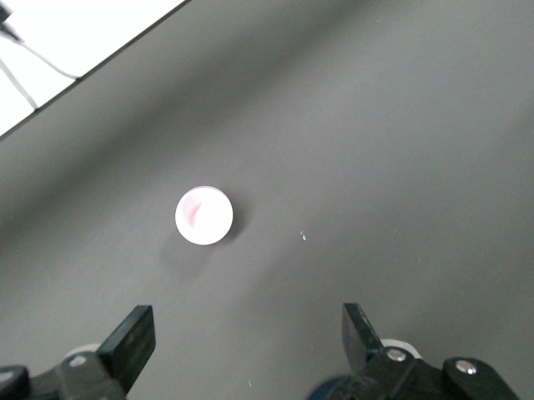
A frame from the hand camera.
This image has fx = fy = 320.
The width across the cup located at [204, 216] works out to 7.8 cm.
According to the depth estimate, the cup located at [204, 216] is 47.1 cm from the camera.
